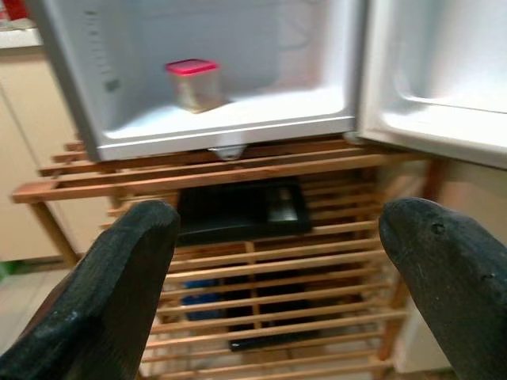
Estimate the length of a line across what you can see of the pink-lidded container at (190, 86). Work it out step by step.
True size ≈ 7.7 cm
Endpoints: (174, 89), (219, 81)
Apparent size = √((219 - 174)² + (89 - 81)²) = 46 px
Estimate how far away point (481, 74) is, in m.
0.303
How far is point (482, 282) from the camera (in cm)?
6.2
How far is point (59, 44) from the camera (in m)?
0.394
